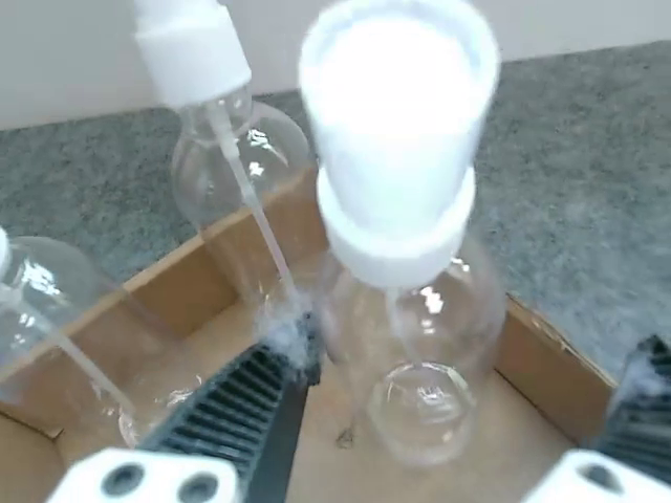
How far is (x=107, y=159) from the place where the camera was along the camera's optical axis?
0.938 feet

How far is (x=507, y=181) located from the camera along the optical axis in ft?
0.725

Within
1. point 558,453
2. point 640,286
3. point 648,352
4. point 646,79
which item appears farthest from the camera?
point 646,79

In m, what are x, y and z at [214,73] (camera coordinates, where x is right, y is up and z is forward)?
(-0.026, 0.039, 0.104)

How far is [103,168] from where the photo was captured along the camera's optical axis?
0.925ft

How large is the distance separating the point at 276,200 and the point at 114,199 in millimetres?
170

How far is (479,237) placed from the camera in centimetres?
20.6

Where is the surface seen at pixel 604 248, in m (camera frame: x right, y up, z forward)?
(0.109, 0.001, 0.192)

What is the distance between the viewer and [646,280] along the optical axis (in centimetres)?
18.1

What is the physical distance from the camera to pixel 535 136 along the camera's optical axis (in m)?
0.234

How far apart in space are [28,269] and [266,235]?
0.191ft

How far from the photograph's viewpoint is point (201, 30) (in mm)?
100

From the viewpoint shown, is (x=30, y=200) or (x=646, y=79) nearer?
(x=646, y=79)

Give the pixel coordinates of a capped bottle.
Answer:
[409, 357]

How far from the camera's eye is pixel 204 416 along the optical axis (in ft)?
0.294

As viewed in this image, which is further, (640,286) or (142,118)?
(142,118)

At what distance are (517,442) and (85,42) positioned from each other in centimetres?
30.1

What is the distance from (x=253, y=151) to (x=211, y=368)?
0.104 meters
